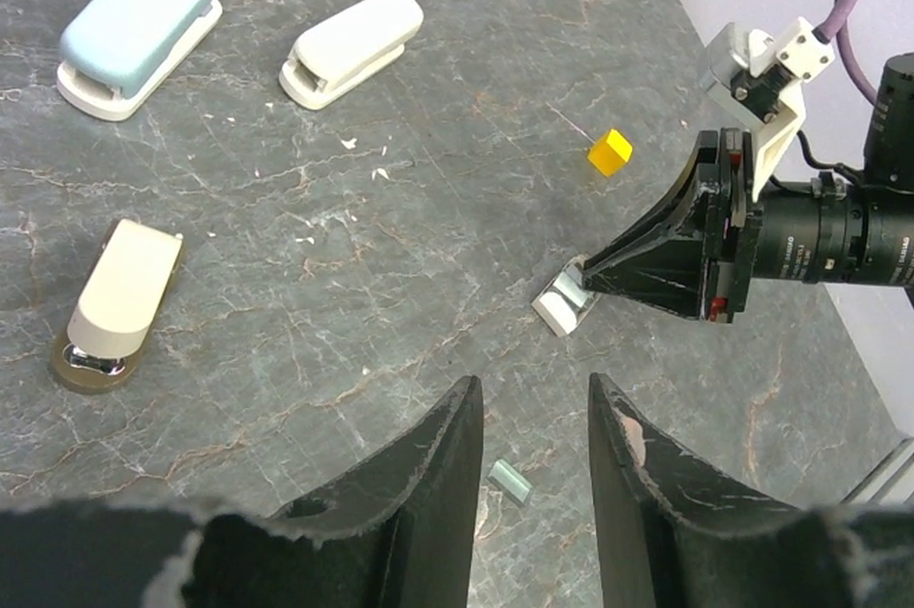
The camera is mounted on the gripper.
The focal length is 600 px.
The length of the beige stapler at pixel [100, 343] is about 65 millimeters.
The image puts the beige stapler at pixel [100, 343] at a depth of 199 millimeters.
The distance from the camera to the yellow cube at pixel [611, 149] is 500 millimeters.
